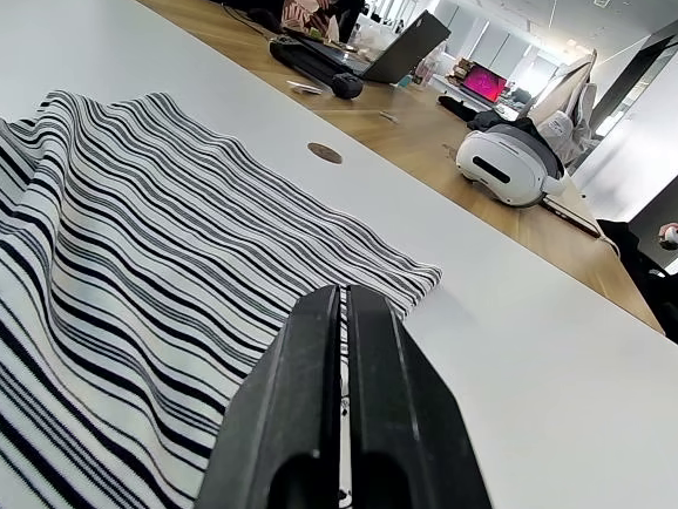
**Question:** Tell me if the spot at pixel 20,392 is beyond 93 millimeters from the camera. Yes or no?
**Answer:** Yes.

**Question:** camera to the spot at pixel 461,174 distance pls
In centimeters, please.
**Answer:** 70.2 centimeters.

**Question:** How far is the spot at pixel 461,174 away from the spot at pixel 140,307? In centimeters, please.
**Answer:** 65.3 centimeters.

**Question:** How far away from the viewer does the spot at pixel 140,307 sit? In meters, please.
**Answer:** 0.173 meters.

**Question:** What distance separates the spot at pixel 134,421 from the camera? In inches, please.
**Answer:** 5.2 inches.

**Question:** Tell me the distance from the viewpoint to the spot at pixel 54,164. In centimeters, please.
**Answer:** 20.0 centimeters.

